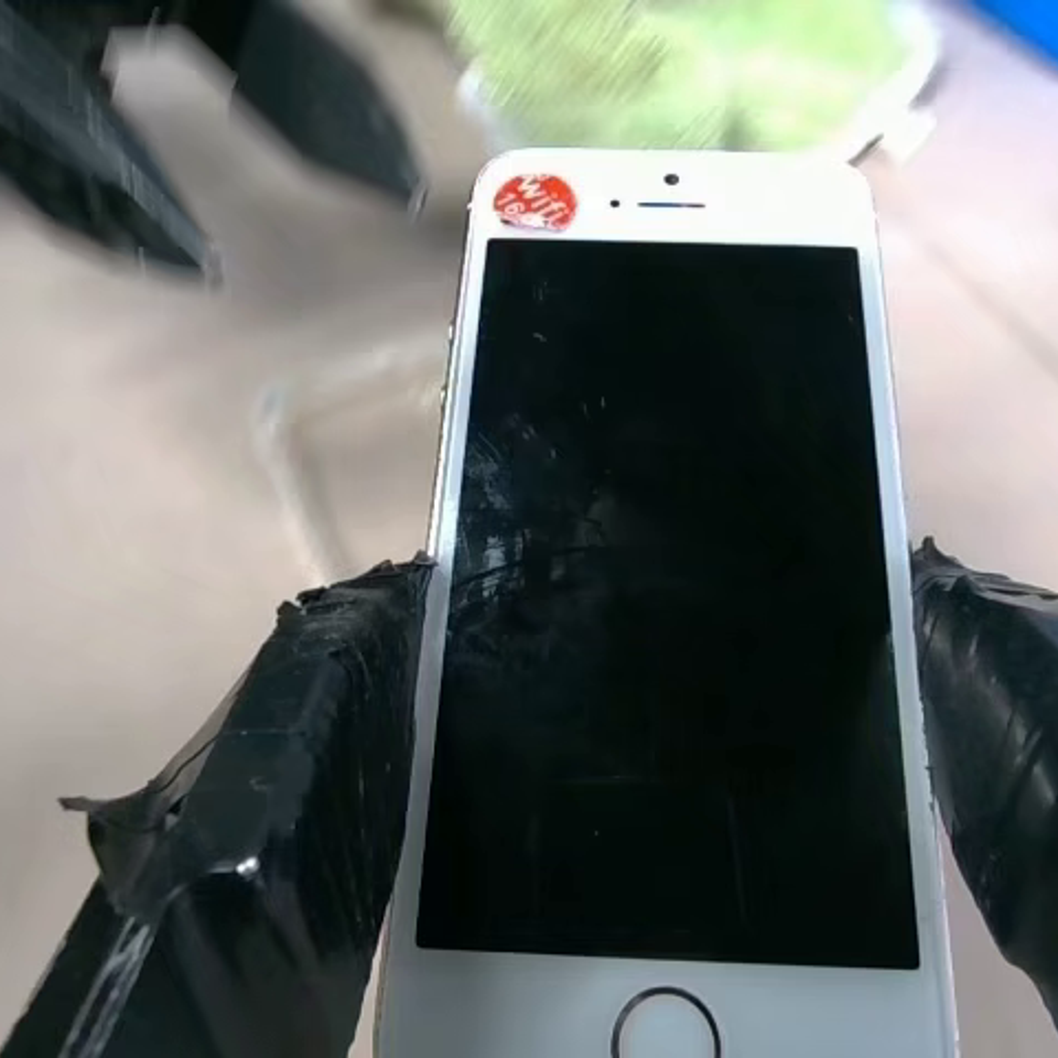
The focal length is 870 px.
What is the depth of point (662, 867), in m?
0.085
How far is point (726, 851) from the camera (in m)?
0.085
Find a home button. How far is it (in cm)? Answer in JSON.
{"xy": [664, 1023], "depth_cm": 7.9}
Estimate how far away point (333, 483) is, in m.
0.171
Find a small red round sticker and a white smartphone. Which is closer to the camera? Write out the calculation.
Small red round sticker: at (536, 199), depth: about 11.7 cm
White smartphone: at (668, 849), depth: about 8.5 cm
Compare the depths: 8.5 < 11.7
Closer to the camera: white smartphone
